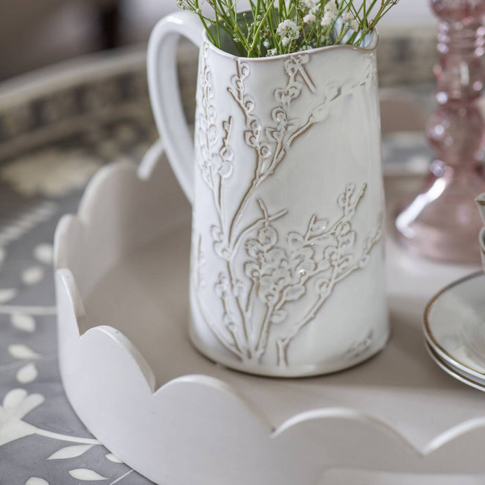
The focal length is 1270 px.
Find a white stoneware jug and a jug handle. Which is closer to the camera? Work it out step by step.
White stoneware jug: at (280, 202), depth ≈ 67.8 cm
Jug handle: at (172, 92), depth ≈ 77.0 cm
Depths: 67.8 < 77.0
Closer to the camera: white stoneware jug
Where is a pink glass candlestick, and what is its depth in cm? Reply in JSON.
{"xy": [454, 120], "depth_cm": 86.0}
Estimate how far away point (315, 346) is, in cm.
70.4
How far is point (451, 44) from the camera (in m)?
0.844
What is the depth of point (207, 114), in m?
0.692
